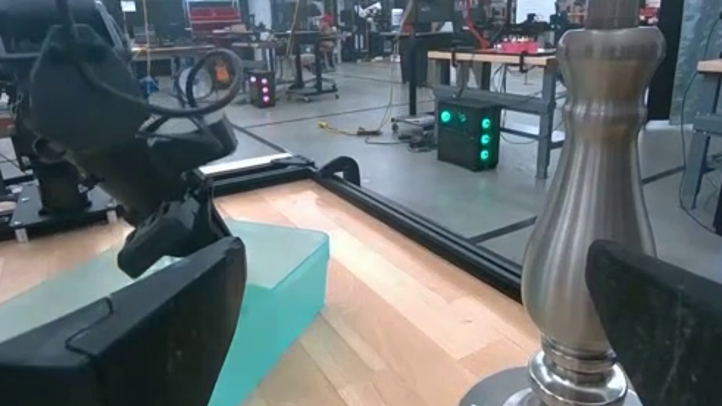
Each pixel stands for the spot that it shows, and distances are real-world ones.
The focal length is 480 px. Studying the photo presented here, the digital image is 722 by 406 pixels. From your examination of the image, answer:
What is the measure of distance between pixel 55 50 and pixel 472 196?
3101 millimetres

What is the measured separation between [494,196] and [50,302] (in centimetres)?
308.9

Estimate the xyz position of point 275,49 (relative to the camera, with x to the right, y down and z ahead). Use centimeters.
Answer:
(-94.4, -171.0, 526.0)

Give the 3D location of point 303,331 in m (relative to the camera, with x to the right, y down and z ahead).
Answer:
(-0.049, 0.111, 0.413)

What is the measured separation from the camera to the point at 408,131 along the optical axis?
461.5 cm

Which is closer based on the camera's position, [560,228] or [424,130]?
[560,228]

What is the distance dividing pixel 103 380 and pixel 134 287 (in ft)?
0.067

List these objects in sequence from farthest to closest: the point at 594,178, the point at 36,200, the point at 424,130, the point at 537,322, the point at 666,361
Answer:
the point at 424,130, the point at 36,200, the point at 537,322, the point at 594,178, the point at 666,361

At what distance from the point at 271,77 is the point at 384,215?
16.311 ft

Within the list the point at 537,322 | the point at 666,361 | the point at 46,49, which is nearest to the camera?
the point at 666,361

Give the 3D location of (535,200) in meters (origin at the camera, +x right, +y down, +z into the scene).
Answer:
(1.170, -0.015, 3.135)

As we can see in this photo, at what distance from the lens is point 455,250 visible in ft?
1.708

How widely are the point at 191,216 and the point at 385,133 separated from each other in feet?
15.277

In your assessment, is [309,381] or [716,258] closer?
[309,381]

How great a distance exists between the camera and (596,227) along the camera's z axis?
19.8cm

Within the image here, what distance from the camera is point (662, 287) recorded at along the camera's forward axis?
79 millimetres

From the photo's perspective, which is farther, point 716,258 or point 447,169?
point 447,169

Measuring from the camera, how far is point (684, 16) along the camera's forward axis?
421.0 cm

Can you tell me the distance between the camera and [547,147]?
3.459 m

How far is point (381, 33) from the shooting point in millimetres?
5330

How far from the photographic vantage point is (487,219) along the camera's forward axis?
286.9cm

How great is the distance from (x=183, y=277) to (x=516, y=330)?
36.9 cm

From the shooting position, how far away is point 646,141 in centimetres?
450.3
